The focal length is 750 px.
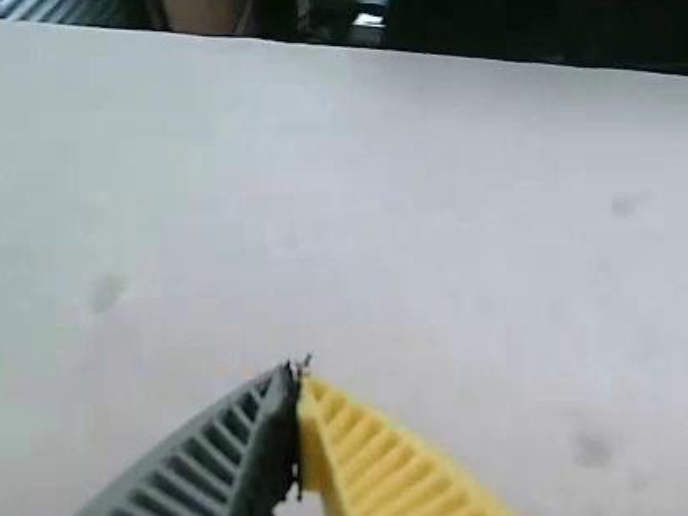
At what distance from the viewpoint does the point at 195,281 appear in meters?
0.30

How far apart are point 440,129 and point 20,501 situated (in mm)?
254

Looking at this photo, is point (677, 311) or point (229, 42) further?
point (229, 42)

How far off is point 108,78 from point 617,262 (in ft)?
0.94

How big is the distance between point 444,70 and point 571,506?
268mm

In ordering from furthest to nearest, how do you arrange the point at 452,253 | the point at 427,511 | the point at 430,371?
1. the point at 452,253
2. the point at 430,371
3. the point at 427,511

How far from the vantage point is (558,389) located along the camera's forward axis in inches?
10.26

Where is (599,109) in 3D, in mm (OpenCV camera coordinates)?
(134, -77, 393)

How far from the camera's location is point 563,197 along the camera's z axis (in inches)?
13.35

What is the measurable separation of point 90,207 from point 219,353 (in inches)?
4.25

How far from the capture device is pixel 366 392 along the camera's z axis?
0.854 ft

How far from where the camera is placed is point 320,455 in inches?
4.52

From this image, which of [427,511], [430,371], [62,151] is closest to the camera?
[427,511]

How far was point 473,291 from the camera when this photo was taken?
0.30 m

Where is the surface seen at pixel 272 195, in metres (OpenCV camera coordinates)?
(-0.033, -0.028, 0.342)

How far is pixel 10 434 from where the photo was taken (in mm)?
249

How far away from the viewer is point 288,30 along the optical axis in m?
1.40

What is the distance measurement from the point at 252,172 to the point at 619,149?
0.587 ft

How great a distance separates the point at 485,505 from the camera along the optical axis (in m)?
0.10

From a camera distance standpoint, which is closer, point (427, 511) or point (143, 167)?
point (427, 511)

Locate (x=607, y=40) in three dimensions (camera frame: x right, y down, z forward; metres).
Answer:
(0.194, -0.160, 0.552)

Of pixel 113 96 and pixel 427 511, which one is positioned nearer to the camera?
pixel 427 511

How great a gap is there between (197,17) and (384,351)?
38.06 inches
